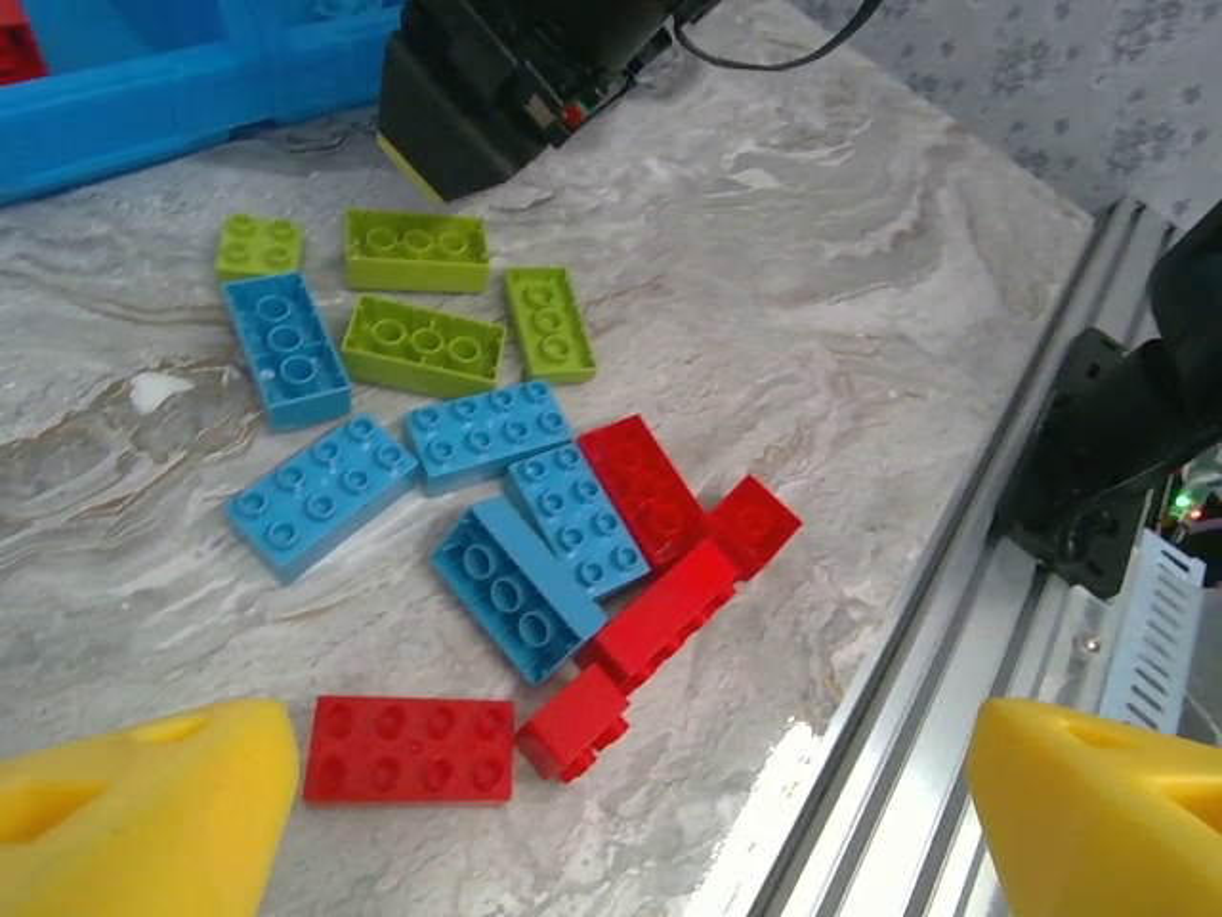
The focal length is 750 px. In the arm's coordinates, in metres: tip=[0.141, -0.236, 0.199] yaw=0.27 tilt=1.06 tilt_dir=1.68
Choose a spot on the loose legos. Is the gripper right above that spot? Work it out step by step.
Loose legos: at (518, 533)
Where the gripper would land: (473, 874)
Offset right in the picture ≈ 0.002 m
Offset up in the picture ≈ 0.107 m
Picture right, in the arm's axes = (cos(yaw), sin(yaw)) = (cos(0.27), sin(0.27)) = (0.964, 0.267)
Picture up, in the arm's axes = (-sin(yaw), cos(yaw)) = (-0.267, 0.964)
Move = offset right × picture right + offset up × picture up = 0.002 × (0.964, 0.267) + 0.107 × (-0.267, 0.964) = (-0.027, 0.104) m
Target = tip + move = (0.141, -0.236) + (-0.027, 0.104) = (0.114, -0.132) m
Distance to move = √((-0.027)² + 0.104²) = 0.107 m
Lined up (within 0.02 m)? 0.107 ≥ 0.02, so no
